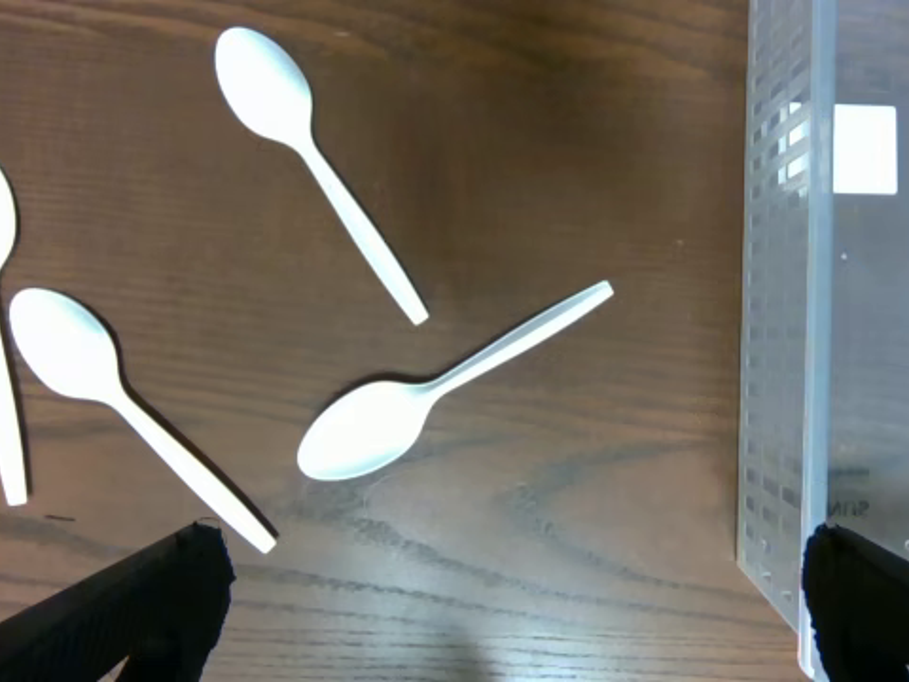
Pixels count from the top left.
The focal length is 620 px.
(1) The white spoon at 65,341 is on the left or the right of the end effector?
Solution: Measured against the claw, the white spoon at 65,341 lies left.
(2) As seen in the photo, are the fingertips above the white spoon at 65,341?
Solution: No.
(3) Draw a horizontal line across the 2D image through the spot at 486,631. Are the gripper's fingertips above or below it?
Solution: The gripper's fingertips appear above the spot at 486,631 in the 2D image.
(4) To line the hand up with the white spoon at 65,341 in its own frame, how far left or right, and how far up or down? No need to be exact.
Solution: To line the gripper up with the white spoon at 65,341 in its own frame, it should move 210 millimetres left and 54 millimetres down.
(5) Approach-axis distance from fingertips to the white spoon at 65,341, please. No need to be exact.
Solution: To be level with the white spoon at 65,341, the gripper must still advance 187 millimetres.
